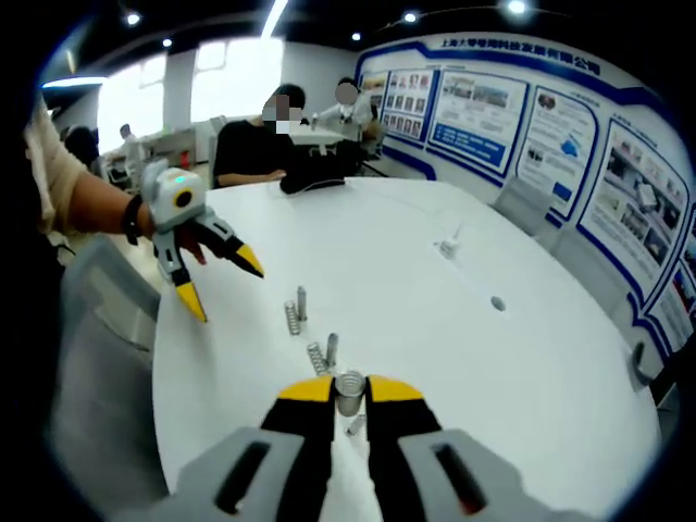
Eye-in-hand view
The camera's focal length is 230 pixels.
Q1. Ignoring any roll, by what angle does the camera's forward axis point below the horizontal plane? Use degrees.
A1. 37 deg.

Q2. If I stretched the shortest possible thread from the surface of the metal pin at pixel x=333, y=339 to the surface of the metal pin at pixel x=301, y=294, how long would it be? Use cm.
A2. 7.0 cm.

